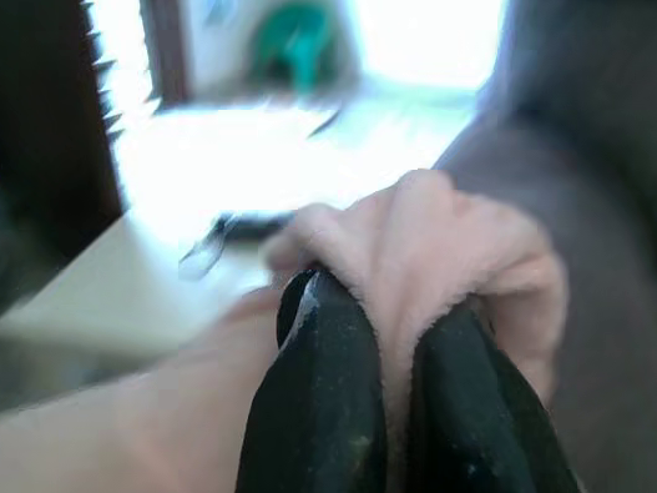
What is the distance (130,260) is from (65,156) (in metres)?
0.270

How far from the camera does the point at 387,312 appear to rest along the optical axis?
2.75 inches

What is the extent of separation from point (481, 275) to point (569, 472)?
0.031 m

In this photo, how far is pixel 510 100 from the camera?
0.665 meters

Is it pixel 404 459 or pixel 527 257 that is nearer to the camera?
pixel 404 459

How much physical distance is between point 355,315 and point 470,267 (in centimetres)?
2.2

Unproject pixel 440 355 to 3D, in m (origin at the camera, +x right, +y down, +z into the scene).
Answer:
(0.014, 0.014, 0.063)

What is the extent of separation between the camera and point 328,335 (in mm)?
64

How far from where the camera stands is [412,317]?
6.9 cm

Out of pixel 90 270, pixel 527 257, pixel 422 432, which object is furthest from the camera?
pixel 90 270

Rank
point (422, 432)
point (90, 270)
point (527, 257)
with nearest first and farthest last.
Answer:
point (422, 432)
point (527, 257)
point (90, 270)

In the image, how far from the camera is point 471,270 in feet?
0.253

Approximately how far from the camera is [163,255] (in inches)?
30.82

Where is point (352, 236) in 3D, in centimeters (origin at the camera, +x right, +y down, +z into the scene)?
(0.4, -0.2, 8.4)

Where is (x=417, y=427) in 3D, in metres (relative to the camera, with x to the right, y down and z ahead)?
(0.011, 0.023, 0.063)

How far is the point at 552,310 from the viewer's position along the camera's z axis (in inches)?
4.00

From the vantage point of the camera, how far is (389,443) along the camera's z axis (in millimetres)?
67

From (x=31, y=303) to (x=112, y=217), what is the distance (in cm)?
23.4

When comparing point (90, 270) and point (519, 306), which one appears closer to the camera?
point (519, 306)

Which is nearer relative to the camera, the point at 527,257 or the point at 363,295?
the point at 363,295

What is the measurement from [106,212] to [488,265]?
0.913 m

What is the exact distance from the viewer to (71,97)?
31.31 inches

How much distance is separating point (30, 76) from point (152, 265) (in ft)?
1.385
